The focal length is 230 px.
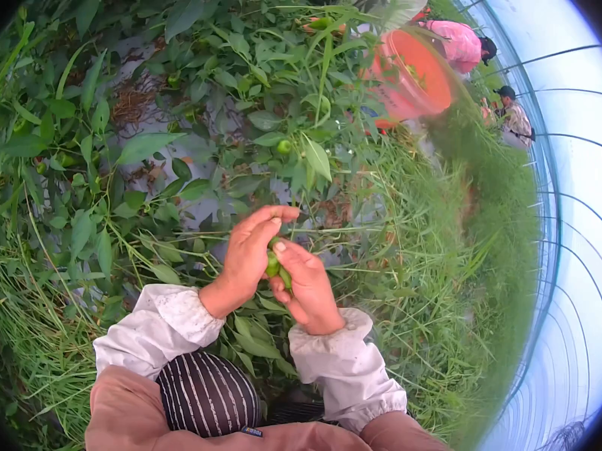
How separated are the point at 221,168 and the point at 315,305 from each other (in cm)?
23.8

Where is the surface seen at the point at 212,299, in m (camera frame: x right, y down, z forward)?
(-0.109, 0.091, 0.261)

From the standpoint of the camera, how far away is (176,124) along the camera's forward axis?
401mm

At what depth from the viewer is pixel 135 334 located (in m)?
0.206

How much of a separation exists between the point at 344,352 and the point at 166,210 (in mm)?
318

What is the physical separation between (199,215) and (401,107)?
64.2cm

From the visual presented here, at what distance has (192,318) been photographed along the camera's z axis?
0.812 feet

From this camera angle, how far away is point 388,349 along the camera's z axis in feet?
1.968

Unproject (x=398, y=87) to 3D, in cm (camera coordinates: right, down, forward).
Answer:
(26.9, -38.1, 51.3)

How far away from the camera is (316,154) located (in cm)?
21.5

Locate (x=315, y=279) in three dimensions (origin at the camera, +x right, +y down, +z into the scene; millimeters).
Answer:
(18, 70, 292)

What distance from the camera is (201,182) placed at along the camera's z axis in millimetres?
312

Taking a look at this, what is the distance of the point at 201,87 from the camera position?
27.8 centimetres

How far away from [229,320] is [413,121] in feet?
3.504

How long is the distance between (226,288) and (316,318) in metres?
0.126

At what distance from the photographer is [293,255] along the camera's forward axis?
29.3 centimetres

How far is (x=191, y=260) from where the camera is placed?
0.411 meters
